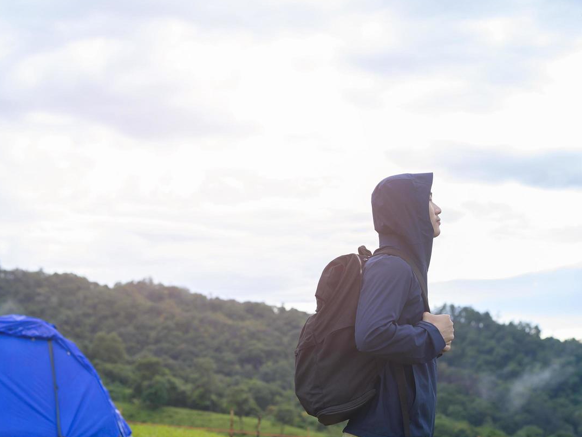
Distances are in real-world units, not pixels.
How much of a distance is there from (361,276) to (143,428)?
14450 mm

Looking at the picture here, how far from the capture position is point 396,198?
125 inches

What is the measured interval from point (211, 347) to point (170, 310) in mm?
7213

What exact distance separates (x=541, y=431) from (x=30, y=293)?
124 feet

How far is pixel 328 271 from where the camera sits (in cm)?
296

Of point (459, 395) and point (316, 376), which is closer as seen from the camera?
point (316, 376)

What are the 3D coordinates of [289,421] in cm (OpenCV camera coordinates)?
(-7, 1160, 3705)

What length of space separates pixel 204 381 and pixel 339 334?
1572 inches

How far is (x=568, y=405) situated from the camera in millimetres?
39931

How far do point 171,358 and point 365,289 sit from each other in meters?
44.8

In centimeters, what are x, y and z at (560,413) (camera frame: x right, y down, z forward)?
(1609, 1167, 3946)

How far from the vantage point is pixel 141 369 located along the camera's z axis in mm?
37007

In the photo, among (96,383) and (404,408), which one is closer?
(404,408)

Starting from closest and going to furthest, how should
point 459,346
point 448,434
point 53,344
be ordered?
point 53,344, point 448,434, point 459,346

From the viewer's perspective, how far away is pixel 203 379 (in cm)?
4157

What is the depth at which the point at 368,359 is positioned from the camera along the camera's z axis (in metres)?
2.86

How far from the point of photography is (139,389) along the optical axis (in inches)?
1404

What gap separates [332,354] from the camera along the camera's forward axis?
2.84 m

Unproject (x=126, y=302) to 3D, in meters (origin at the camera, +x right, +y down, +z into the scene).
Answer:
(-13.40, 6.87, 52.14)

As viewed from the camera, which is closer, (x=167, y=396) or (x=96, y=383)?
(x=96, y=383)

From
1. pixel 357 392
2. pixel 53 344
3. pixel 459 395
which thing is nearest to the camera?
pixel 357 392

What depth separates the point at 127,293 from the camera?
5818 cm

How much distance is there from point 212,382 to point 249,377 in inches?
168
